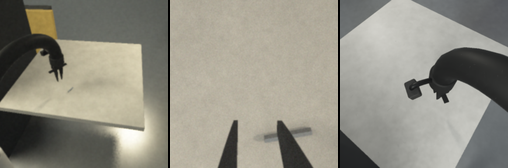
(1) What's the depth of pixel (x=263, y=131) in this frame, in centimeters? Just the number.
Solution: 23.2
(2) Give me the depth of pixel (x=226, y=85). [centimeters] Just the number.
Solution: 21.5
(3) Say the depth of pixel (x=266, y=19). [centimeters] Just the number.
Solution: 19.7
